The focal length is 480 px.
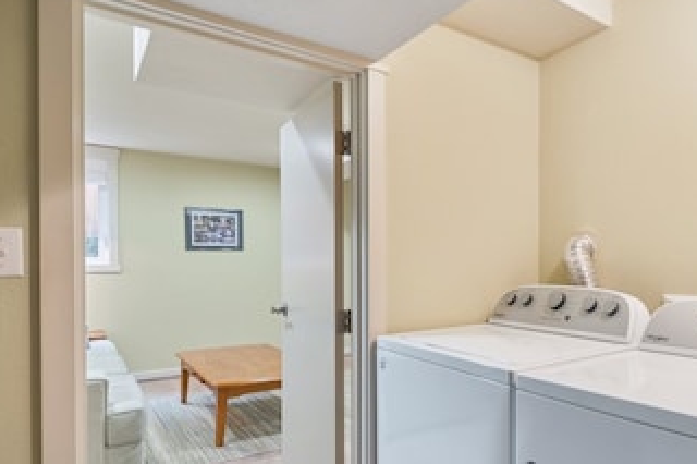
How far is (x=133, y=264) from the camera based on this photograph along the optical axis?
5.56 metres

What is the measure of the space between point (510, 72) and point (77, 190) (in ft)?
5.40

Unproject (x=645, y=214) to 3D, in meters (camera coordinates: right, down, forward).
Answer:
(1.16, -0.07, 1.63)

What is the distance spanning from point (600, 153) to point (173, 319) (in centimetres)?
484

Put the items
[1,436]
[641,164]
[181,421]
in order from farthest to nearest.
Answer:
[181,421] → [641,164] → [1,436]

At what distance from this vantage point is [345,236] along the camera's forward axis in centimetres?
189

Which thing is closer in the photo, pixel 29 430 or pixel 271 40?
pixel 29 430

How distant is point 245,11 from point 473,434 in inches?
54.1

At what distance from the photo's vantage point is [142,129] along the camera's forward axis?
4717 millimetres

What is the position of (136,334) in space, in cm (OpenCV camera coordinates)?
(-192, 105, 550)

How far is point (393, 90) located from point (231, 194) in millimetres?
4300

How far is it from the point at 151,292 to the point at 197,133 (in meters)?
1.81

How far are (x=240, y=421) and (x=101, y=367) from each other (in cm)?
96

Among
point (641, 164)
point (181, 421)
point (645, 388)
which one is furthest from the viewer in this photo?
point (181, 421)

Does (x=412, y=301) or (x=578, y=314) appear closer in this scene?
(x=578, y=314)

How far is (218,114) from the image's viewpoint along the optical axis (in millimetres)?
4020

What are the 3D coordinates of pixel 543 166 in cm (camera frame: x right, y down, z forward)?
(93, -31, 212)

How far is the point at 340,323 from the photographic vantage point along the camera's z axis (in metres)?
1.84

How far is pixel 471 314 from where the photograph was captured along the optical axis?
1935 mm

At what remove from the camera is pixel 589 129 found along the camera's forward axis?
1896 millimetres

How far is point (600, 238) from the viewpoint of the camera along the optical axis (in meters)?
1.82

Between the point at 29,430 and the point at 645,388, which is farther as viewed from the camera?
the point at 29,430

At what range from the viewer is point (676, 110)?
1545 mm
